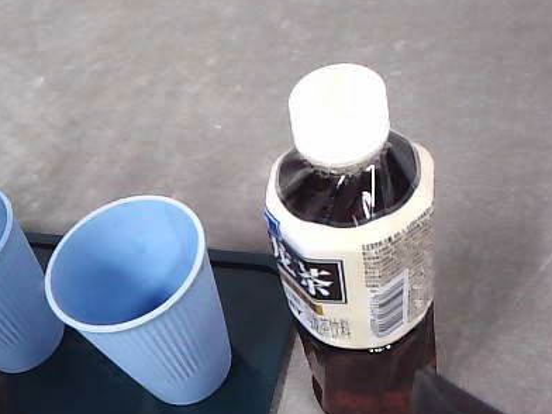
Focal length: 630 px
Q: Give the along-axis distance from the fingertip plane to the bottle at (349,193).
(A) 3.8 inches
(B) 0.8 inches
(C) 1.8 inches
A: (A)
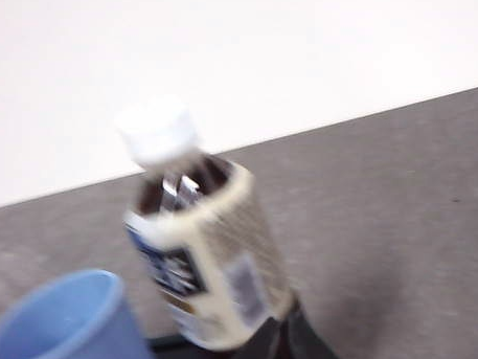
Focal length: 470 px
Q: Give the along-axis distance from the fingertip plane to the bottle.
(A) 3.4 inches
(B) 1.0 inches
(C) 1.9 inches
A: (A)
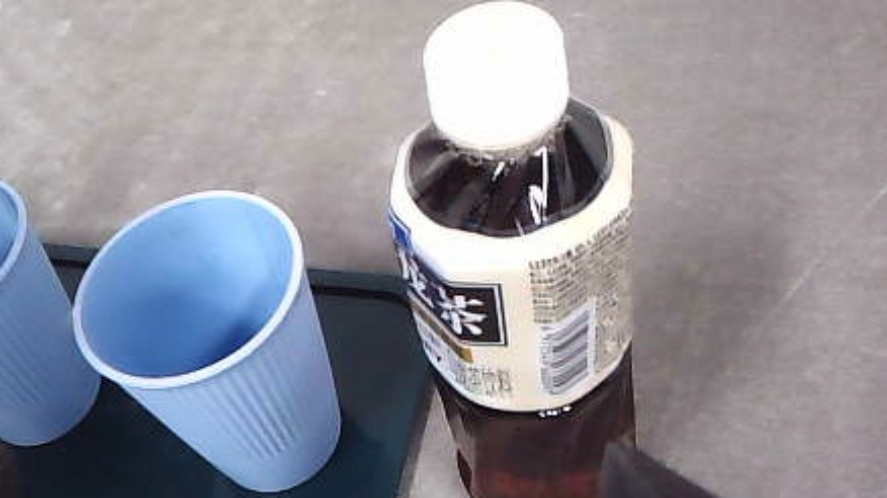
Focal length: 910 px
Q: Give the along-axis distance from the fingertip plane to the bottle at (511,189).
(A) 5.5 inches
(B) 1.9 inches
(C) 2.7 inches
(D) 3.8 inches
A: (D)
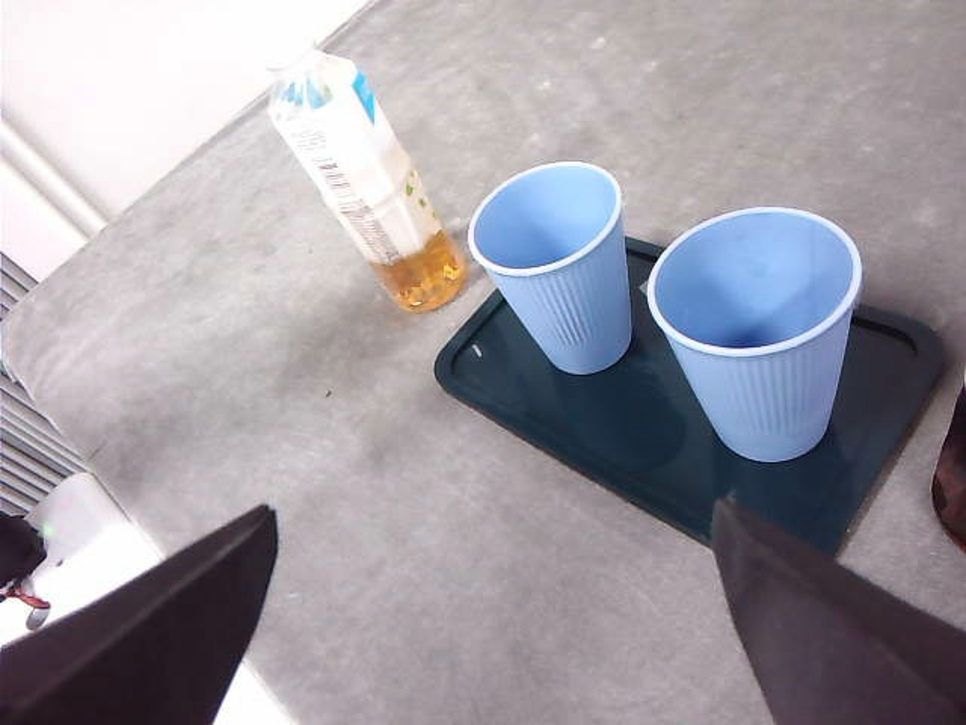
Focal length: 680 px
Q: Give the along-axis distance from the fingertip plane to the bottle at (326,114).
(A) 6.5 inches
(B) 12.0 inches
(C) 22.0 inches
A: (B)
